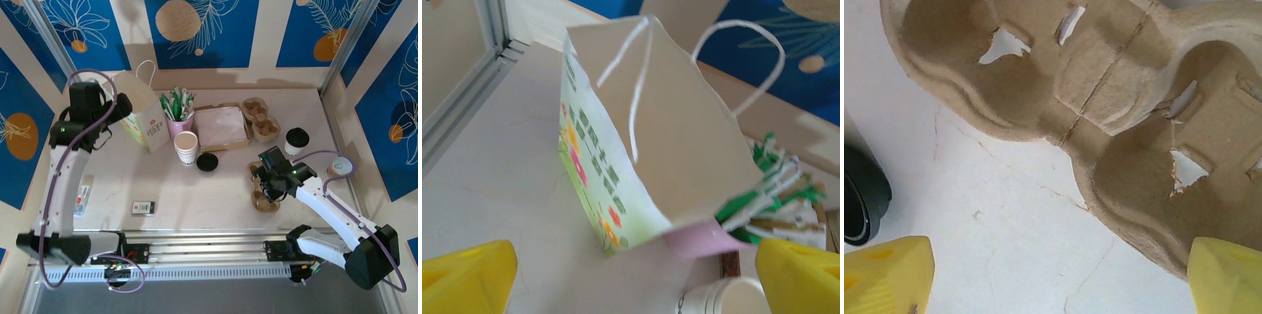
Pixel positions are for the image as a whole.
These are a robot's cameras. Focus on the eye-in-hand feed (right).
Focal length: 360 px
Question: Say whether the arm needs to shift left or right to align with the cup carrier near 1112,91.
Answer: right

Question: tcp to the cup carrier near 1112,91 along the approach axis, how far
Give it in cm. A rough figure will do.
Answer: 6

